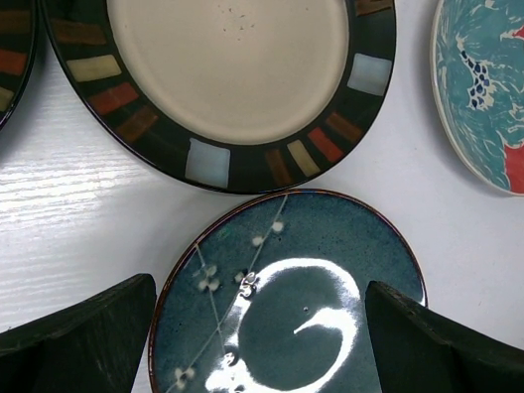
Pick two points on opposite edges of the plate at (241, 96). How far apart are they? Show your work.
True span ≈ 19.5 cm
Opposite edges: (80, 96), (383, 96)
Apparent span = 383 − 80 = 303 px
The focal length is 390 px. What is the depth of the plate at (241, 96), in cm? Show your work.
Depth = focal length × true span / apparent span = 390 × 19.5 / 303 = 25.1 cm
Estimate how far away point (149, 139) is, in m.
0.228
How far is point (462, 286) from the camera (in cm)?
35.2
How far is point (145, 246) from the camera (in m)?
0.252
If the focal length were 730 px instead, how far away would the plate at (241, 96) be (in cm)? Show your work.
Depth = focal length × true span / apparent span = 730 × 19.5 / 303 = 47.0 cm
